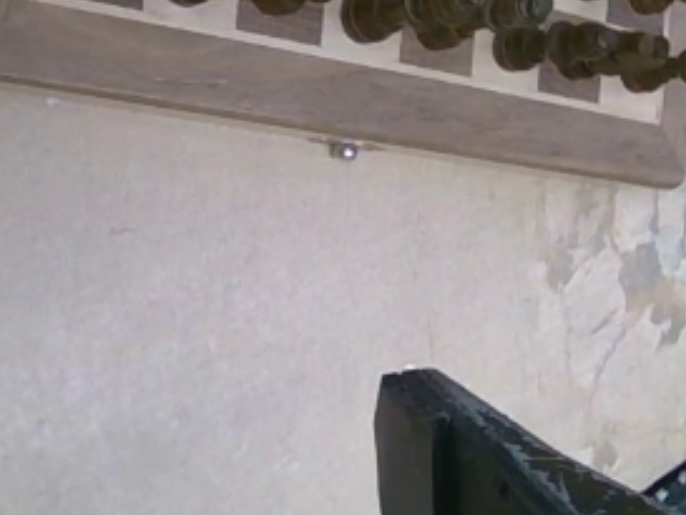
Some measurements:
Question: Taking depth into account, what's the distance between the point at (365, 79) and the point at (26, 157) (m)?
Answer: Around 0.11 m, point to point.

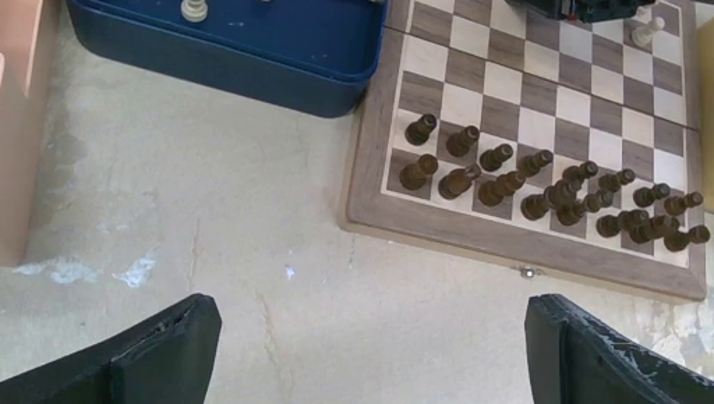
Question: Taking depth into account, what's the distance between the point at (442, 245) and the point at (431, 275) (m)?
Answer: Around 0.02 m, point to point.

